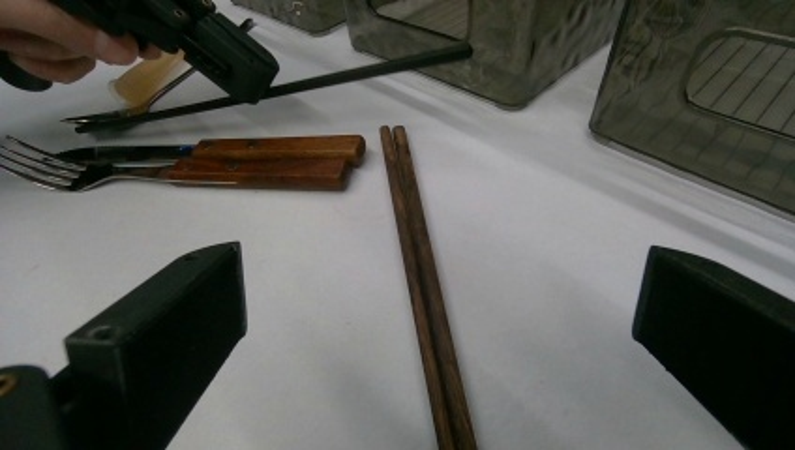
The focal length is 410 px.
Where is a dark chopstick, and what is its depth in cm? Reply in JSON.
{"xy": [437, 349], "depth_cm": 14.2}
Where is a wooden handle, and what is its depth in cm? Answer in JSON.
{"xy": [344, 145], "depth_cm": 20.7}
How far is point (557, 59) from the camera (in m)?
0.23
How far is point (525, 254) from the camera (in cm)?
16.6
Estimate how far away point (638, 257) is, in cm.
15.9
